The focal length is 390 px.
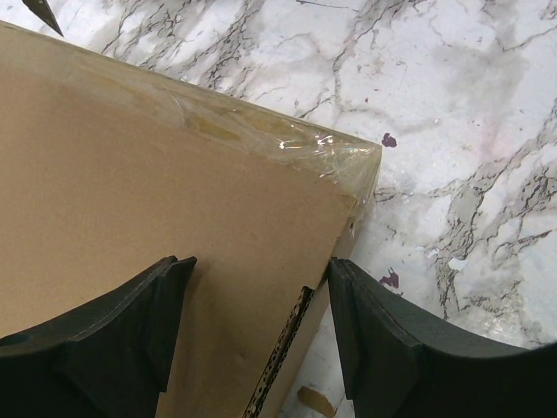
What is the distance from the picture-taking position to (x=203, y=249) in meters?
0.15

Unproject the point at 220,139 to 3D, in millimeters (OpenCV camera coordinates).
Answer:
(-25, -30, 169)

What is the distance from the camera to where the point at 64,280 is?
15.7cm

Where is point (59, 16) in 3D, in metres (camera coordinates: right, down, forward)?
(-0.171, -0.150, 0.304)

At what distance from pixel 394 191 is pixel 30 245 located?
0.582 ft

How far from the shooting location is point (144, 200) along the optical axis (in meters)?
0.17

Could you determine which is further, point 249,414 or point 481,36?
point 481,36

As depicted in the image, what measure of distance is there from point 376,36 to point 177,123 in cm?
14.9

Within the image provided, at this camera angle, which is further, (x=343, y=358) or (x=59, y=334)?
(x=343, y=358)

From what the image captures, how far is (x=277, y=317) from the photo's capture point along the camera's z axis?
14.0cm

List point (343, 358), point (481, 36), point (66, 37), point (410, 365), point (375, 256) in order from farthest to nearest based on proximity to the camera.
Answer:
point (66, 37)
point (481, 36)
point (375, 256)
point (343, 358)
point (410, 365)

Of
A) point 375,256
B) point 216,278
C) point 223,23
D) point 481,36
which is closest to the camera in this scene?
point 216,278

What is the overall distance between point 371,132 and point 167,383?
0.17 meters

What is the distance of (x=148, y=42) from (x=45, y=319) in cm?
20.6

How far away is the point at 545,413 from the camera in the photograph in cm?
3.9

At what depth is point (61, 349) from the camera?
0.210ft

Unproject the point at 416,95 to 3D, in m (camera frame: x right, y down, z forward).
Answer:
(0.081, -0.066, 0.231)

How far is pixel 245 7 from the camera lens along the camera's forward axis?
276 mm

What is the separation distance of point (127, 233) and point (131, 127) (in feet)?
0.17

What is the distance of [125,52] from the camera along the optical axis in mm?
279

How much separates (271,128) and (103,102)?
8.3 centimetres

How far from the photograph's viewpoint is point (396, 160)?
219 millimetres
